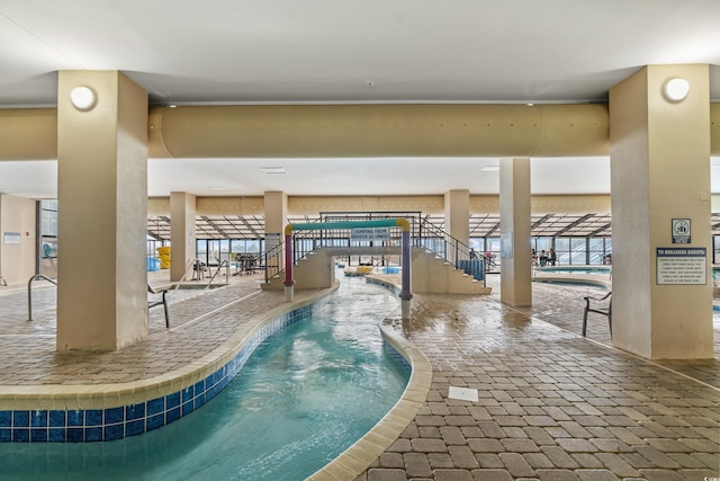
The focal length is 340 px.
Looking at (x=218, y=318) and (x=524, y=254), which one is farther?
(x=524, y=254)

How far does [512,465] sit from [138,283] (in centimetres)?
412

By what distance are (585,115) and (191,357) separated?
5254 millimetres

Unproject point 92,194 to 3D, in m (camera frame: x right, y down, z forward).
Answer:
(-2.85, -0.49, 3.63)

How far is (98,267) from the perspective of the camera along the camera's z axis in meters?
3.62

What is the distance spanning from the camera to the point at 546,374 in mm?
3080

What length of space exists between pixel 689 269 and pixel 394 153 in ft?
11.0

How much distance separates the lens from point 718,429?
7.07 ft

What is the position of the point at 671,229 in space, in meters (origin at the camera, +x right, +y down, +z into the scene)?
(3.12, -0.11, 3.41)

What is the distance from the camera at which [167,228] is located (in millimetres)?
19328

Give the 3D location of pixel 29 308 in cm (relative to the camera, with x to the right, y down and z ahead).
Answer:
(-512, 105, 529)

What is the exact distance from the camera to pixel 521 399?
2.58 m

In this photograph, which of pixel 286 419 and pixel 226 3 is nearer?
pixel 226 3

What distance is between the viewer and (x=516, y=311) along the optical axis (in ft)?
20.0

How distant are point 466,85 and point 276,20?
222 centimetres

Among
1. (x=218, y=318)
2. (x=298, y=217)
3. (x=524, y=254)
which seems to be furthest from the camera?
(x=298, y=217)

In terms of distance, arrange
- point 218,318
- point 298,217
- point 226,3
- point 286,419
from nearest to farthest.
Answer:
point 226,3
point 286,419
point 218,318
point 298,217

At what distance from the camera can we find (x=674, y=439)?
6.74ft

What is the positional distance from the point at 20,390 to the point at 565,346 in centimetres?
514

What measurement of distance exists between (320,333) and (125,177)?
3.60 metres

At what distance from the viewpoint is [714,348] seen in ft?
12.5

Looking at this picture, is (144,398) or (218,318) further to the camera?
(218,318)

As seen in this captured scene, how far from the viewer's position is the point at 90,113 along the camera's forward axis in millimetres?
3619
